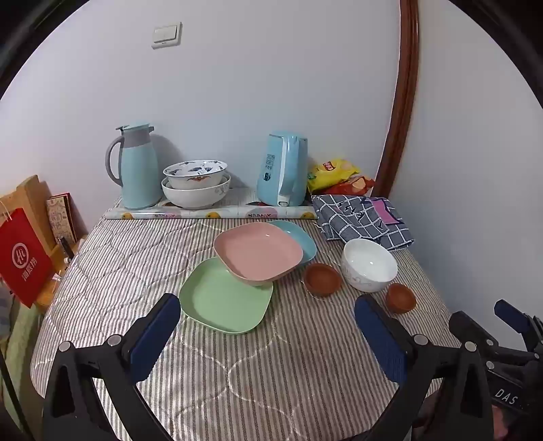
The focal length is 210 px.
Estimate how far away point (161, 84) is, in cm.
44.0
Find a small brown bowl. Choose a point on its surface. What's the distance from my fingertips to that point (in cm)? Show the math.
Where the fingertips would meet: pixel (267, 289), depth: about 13.1 cm
Small brown bowl: pixel (321, 279), depth: about 38.4 cm
Forward = object depth - fingertip depth = 38.4 - 13.1 = 25.3 cm
Right of the fingertips: about 10.3 cm
Down from the fingertips: about 4.9 cm
Distance = sqrt(forward^2 + right^2 + down^2) = sqrt(25.3^2 + 10.3^2 + 4.9^2) = 27.8 cm
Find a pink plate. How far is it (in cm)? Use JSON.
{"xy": [259, 253], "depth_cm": 39.0}
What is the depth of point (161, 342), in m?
0.08
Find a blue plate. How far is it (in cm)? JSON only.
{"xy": [297, 231], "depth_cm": 47.7}
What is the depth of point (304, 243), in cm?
45.4
